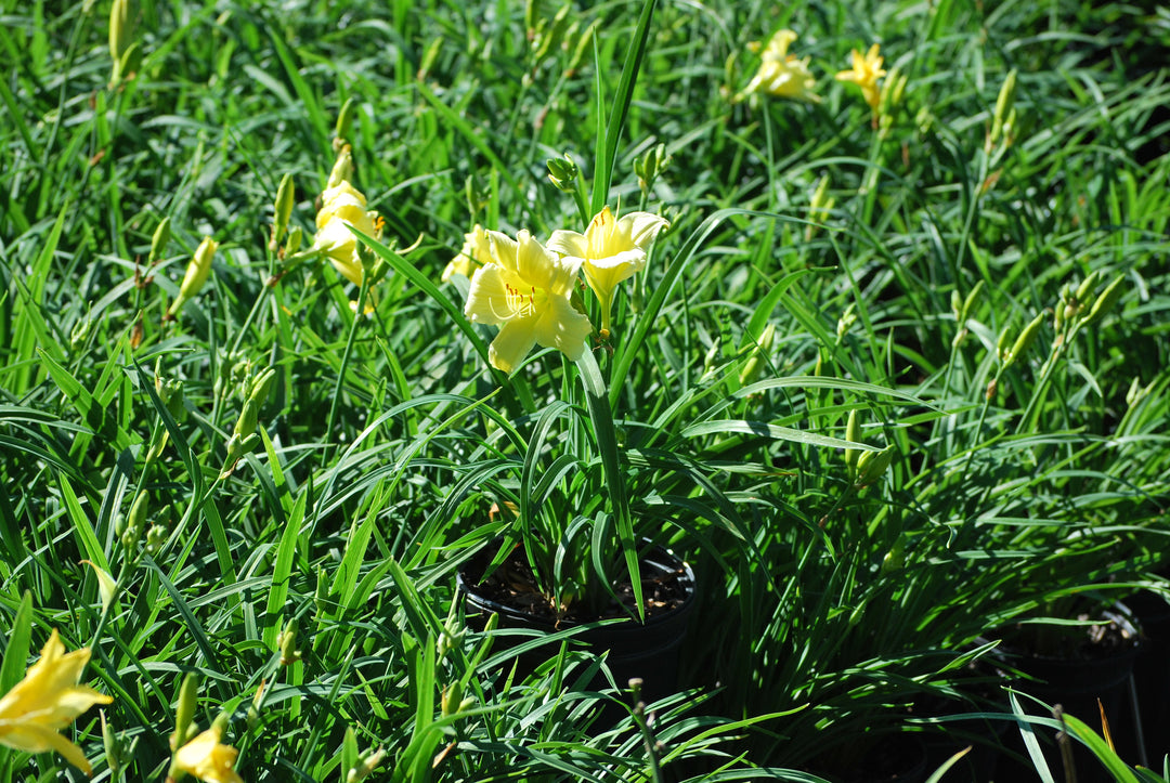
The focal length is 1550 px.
From one end to the other, the black plastic nursery pot at (609, 638) is roughly 14.8 cm.
Measured end to end, the flower bud at (194, 274) is approximately 6.5 cm.
The black plastic nursery pot at (609, 638) has a depth from the camera of 103.4 cm.
The flower bud at (194, 274) sits 114.9 cm from the camera.
